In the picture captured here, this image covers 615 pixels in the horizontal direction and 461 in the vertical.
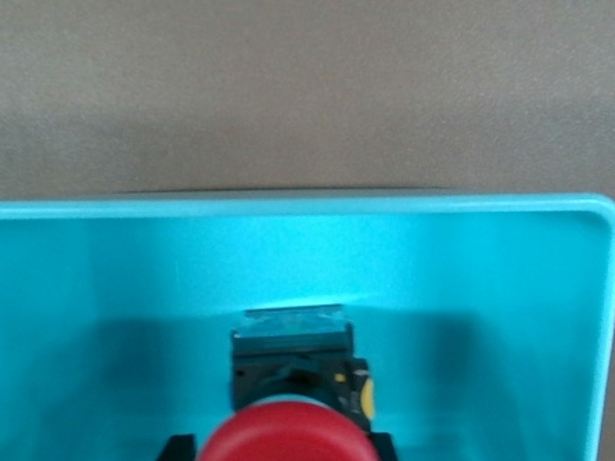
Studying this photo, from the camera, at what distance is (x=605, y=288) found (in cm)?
10.6

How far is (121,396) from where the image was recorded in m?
0.187

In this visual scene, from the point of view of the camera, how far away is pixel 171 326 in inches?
7.19

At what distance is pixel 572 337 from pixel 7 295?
13.7 centimetres

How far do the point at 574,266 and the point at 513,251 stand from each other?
0.106 feet

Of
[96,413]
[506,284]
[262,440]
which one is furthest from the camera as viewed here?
[96,413]

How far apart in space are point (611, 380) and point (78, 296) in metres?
0.185

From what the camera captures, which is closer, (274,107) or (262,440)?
(262,440)

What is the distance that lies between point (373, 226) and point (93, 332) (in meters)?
0.101

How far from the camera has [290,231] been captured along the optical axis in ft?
0.579

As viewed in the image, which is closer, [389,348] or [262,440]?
[262,440]

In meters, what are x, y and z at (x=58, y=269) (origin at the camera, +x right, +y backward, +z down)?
(-0.075, -0.162, 0.012)

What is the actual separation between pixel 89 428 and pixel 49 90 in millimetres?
110

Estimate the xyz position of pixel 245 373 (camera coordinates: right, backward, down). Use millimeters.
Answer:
(-17, -143, 39)

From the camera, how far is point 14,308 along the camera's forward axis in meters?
0.139

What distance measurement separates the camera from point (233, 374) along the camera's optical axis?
0.143m

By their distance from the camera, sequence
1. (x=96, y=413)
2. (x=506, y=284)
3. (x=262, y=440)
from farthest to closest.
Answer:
(x=96, y=413), (x=506, y=284), (x=262, y=440)

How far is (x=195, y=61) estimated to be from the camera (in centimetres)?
16.7

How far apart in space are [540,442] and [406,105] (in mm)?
104

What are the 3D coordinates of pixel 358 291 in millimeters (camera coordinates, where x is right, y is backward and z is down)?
(17, -180, 21)

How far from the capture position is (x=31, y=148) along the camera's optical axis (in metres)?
0.172

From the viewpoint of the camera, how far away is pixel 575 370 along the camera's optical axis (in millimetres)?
117
